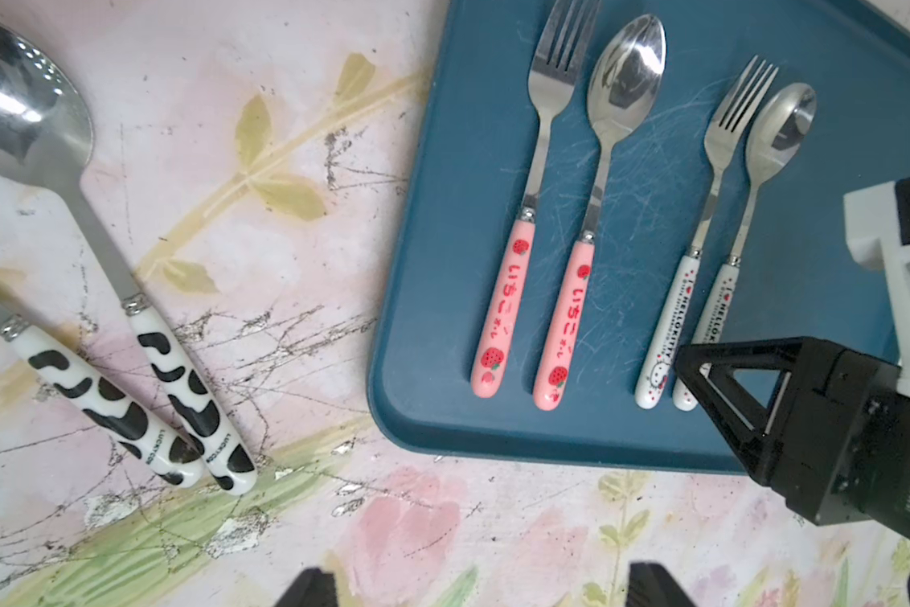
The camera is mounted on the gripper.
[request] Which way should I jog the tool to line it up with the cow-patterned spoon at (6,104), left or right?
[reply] left
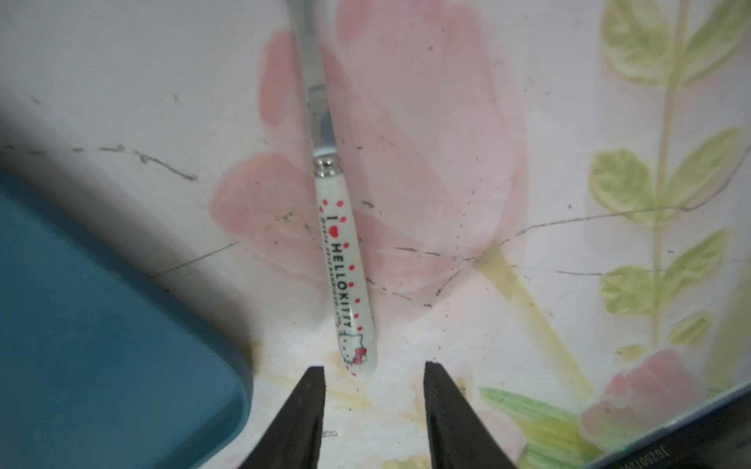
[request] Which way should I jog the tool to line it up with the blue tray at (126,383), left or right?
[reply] left
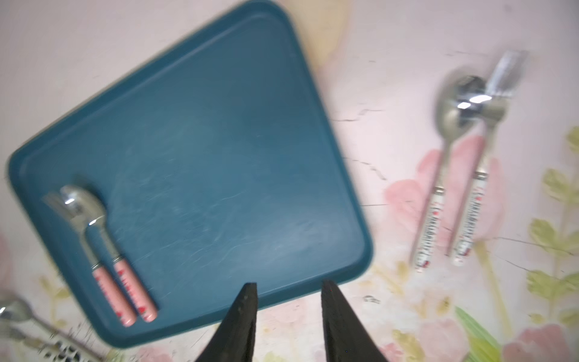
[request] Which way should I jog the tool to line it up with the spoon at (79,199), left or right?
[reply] left
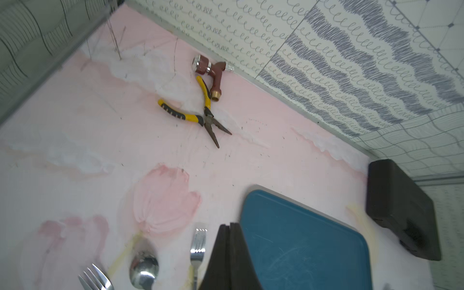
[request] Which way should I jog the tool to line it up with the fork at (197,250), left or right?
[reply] left
